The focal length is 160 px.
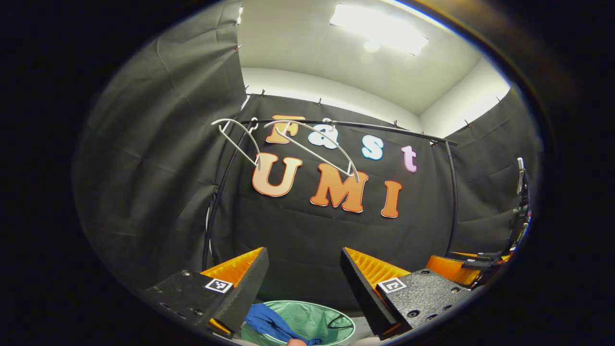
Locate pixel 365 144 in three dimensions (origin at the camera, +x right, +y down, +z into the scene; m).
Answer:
(0.462, -0.271, 1.128)

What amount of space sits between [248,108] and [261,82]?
2.843ft

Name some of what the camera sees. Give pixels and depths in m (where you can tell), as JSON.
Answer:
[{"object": "round green laundry hamper", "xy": [336, 322]}, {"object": "blue garment", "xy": [269, 323]}, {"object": "black rail", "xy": [365, 127], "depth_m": 0.523}]

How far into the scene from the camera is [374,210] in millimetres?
946

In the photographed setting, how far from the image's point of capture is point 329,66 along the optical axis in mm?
1625

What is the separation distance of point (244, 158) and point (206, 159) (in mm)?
277

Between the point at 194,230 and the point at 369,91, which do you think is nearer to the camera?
the point at 194,230

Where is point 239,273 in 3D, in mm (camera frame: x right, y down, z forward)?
(-55, 91, 91)

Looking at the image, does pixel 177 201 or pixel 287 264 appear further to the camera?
pixel 287 264

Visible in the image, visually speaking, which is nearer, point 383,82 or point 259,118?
point 259,118

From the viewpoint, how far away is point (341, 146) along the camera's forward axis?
110.6cm

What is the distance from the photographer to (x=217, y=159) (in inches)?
38.04

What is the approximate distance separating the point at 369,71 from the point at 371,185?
186.9cm

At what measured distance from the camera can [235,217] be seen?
91.9 centimetres

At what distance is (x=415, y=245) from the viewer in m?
0.741

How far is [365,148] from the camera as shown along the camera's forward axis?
43.96 inches

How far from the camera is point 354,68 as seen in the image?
157.6cm

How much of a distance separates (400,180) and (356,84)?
6.096ft
